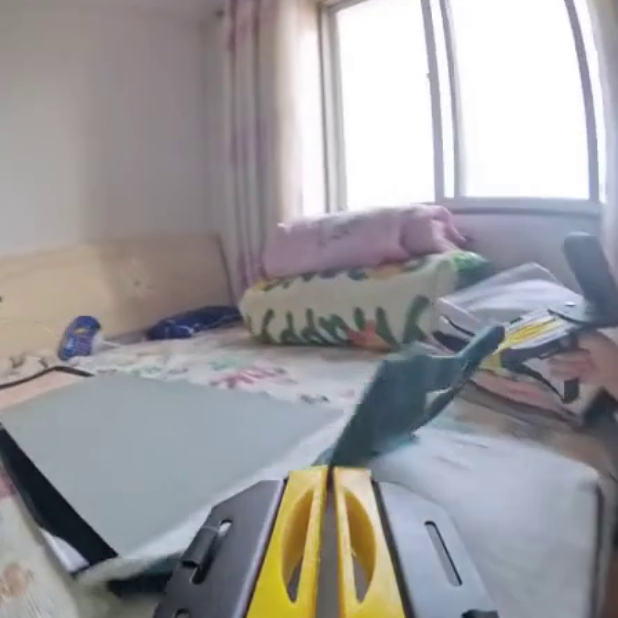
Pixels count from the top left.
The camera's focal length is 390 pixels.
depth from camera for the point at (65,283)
about 305.8 cm

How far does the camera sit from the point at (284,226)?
about 282.4 cm

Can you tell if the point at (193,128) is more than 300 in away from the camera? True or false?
false

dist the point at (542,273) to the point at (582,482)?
about 95.9 cm

